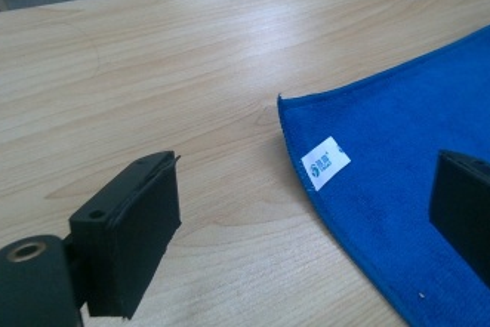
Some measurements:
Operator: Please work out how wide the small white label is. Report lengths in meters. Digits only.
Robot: 0.021
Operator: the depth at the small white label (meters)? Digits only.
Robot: 0.198
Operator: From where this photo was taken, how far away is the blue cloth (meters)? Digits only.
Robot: 0.261
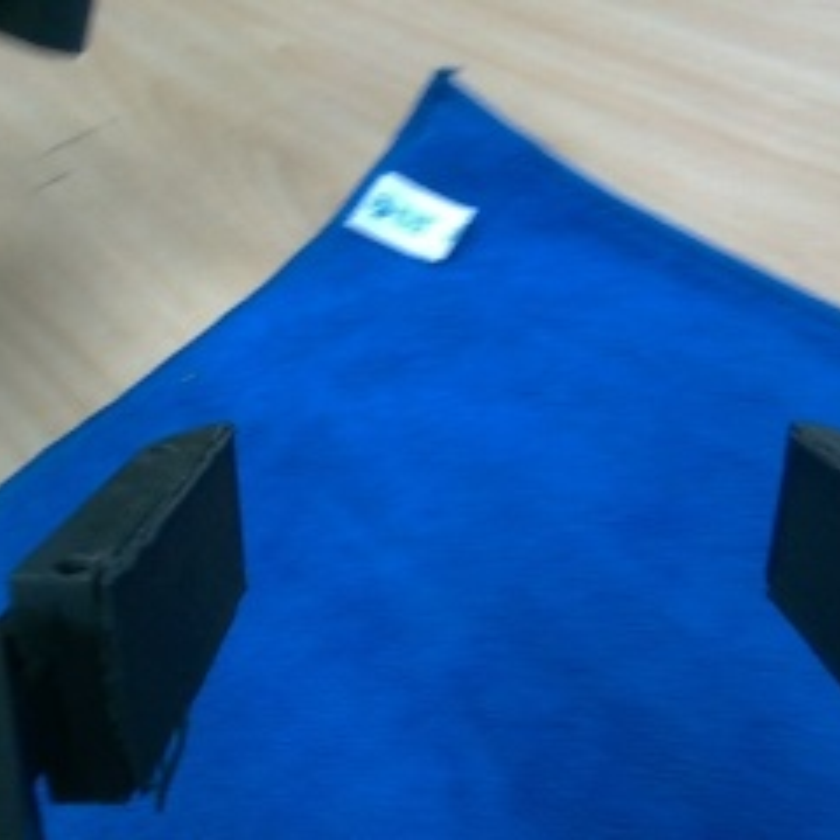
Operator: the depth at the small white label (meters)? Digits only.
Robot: 0.243
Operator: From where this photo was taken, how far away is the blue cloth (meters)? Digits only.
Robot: 0.160
